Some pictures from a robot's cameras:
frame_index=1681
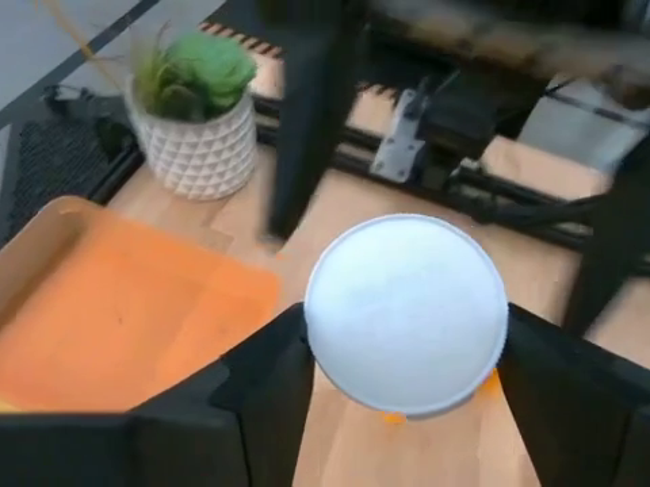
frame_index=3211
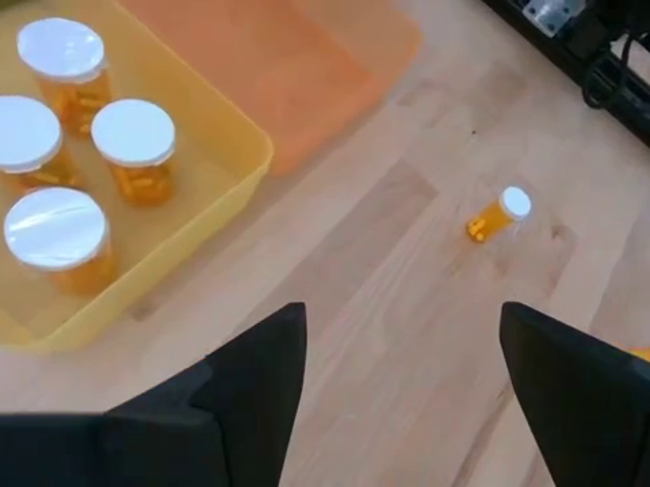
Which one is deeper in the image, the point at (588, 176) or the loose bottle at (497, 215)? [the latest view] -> the point at (588, 176)
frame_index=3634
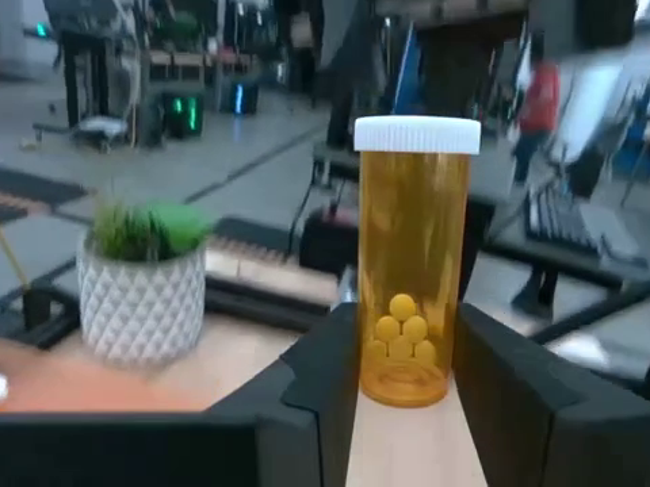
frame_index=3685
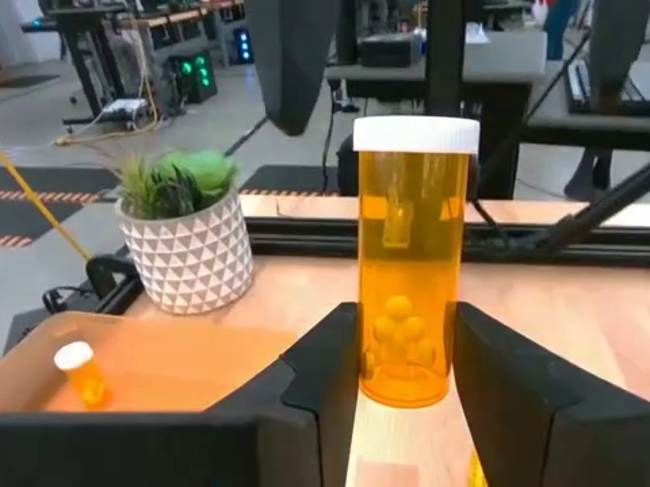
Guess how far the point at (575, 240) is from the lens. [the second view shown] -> approximately 41.7 cm
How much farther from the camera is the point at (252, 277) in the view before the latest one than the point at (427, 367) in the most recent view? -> 61.1 cm
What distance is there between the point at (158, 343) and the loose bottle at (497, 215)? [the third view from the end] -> approximately 26.9 cm
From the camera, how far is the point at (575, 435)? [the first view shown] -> approximately 6.7 cm
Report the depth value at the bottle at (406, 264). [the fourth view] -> approximately 9.1 cm
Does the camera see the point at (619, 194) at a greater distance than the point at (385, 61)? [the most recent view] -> no
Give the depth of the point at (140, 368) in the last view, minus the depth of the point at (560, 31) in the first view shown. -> 33.0 cm
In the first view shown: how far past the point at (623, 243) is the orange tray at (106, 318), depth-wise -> approximately 37.5 cm
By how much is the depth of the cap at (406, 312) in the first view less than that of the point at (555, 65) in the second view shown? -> 42.5 cm
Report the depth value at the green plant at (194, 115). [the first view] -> approximately 46.1 cm
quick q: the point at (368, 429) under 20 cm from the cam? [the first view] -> no
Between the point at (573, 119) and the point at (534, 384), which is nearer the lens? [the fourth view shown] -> the point at (534, 384)
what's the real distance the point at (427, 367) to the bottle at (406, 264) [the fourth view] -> approximately 2.4 cm
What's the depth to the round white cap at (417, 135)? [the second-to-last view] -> approximately 8.2 cm
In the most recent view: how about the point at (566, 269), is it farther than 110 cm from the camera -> no
